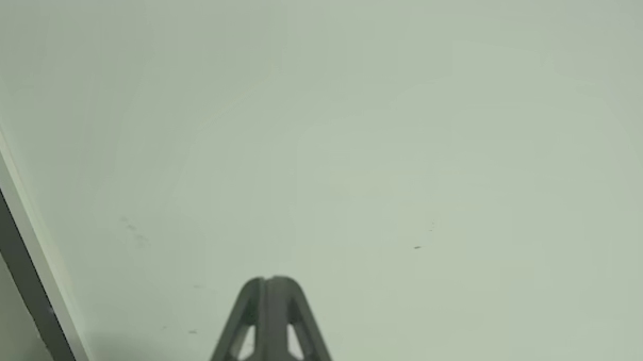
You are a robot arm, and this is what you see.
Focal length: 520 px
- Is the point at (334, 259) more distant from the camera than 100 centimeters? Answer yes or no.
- No.
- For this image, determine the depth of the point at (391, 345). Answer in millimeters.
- 781 millimeters.
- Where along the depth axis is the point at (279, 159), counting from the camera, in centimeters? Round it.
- 65 centimeters.
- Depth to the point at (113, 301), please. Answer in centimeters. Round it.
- 72 centimeters.
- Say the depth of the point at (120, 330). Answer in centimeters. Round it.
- 75 centimeters.
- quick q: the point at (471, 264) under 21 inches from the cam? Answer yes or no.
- No.
